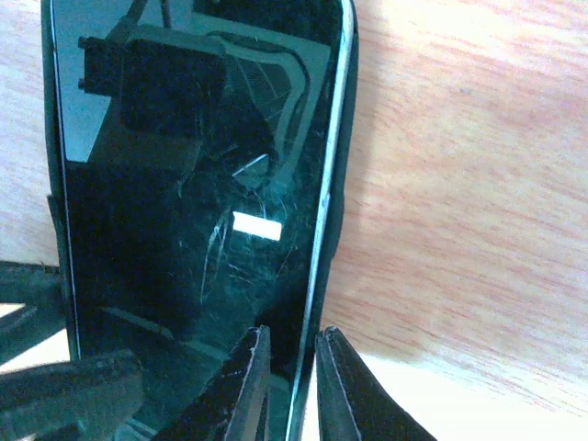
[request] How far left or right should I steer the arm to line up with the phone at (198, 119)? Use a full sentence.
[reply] The lateral offset of the phone from the gripper fingertips is 0.022 meters to the left.
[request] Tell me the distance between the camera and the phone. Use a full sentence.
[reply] Looking through the camera, the phone is about 0.083 meters away.
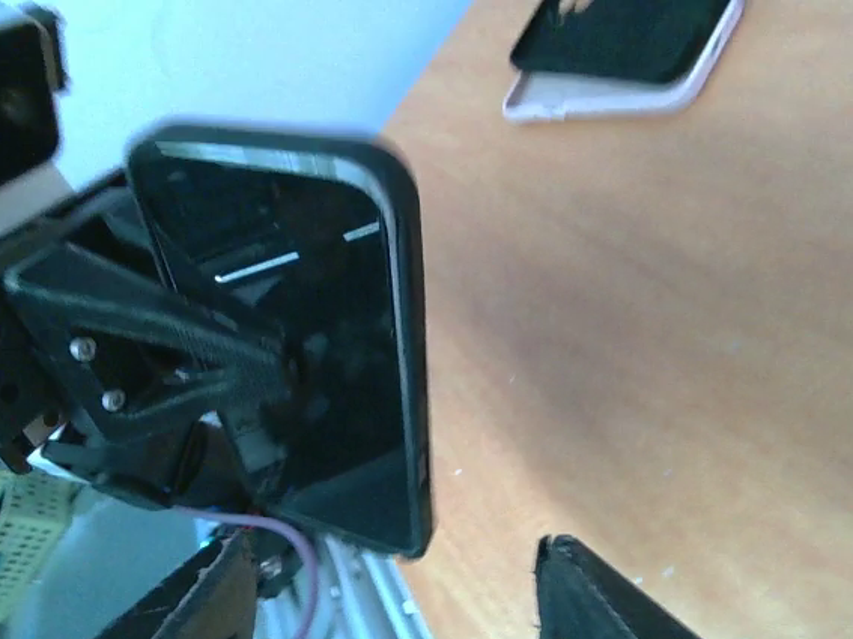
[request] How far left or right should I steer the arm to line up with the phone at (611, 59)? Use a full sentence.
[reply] The lateral offset of the phone at (611, 59) from the gripper fingertips is 0.133 meters to the right.
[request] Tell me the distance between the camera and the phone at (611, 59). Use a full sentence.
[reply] Looking through the camera, the phone at (611, 59) is about 0.365 meters away.
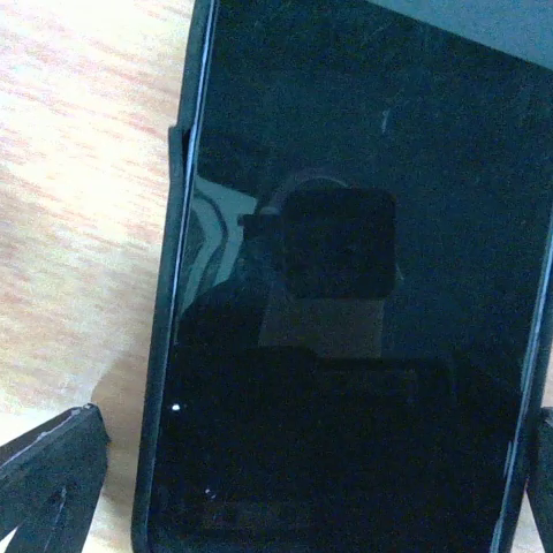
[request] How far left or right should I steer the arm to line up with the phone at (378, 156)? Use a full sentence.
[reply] The lateral offset of the phone from the gripper fingertips is 0.012 meters to the right.
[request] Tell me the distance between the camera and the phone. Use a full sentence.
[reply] Looking through the camera, the phone is about 0.088 meters away.
